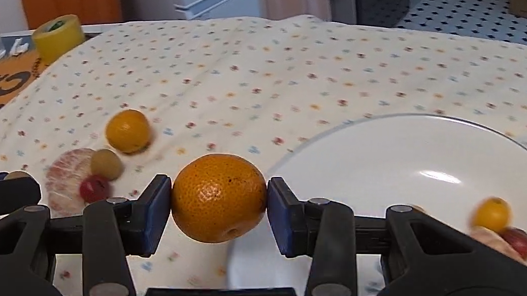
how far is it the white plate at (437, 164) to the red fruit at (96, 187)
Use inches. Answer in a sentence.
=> The estimated distance from the red fruit at (96, 187) to the white plate at (437, 164) is 9.7 inches.
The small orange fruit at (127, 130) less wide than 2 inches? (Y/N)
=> Y
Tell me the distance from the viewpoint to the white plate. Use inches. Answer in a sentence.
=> The camera sees the white plate at a depth of 8.6 inches.
